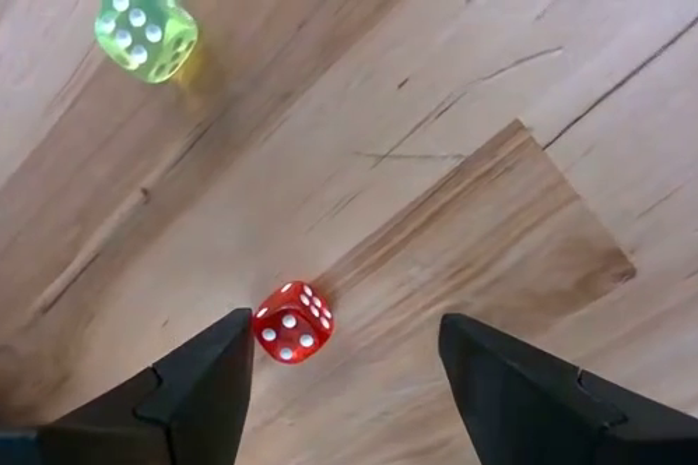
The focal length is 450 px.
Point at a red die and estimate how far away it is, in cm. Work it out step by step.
Location: (293, 326)
Opposite edges: (266, 350), (319, 297)
Size in the image = sqrt((319 - 266)**2 + (350 - 297)**2) = 75 px
True size ~ 1.7 cm
Depth = focal length * true size / size in the image = 450 * 1.7 / 75 = 10.2 cm
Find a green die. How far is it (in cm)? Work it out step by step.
Location: (146, 28)
Opposite edges: (98, 41), (196, 41)
Size in the image = 196 - 98 = 98 px
True size ~ 1.8 cm
Depth = focal length * true size / size in the image = 450 * 1.8 / 98 = 8.3 cm
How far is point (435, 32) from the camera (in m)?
0.085
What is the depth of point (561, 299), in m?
0.101
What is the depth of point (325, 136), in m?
0.096
